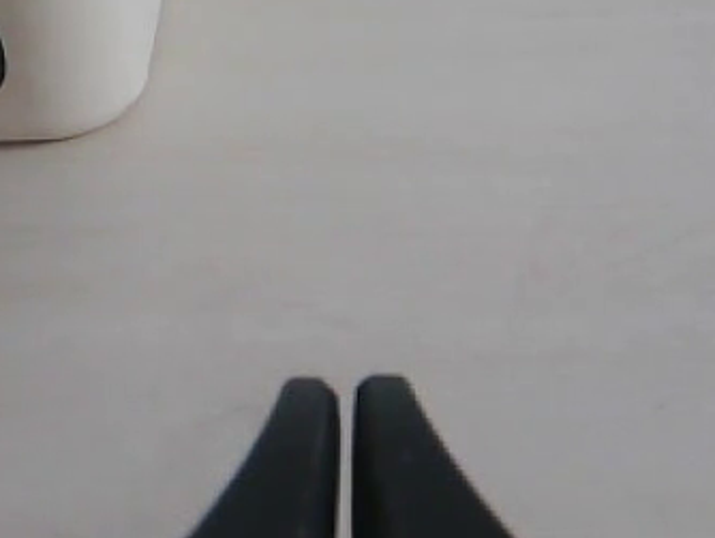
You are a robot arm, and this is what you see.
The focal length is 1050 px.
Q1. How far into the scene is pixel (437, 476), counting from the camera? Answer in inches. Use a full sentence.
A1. The depth of pixel (437, 476) is 4 in.

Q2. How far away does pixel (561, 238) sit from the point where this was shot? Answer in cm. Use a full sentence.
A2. The distance between the lens and pixel (561, 238) is 42 cm.

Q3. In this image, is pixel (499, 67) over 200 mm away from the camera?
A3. Yes.

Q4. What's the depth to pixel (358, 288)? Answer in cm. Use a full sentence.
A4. From where the picture was taken, pixel (358, 288) is about 40 cm away.

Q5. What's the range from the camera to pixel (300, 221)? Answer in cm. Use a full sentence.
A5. Relative to the camera, pixel (300, 221) sits at a depth of 43 cm.

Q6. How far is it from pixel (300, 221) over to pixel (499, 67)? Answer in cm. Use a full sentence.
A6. Going straight from pixel (300, 221) to pixel (499, 67) covers 16 cm.

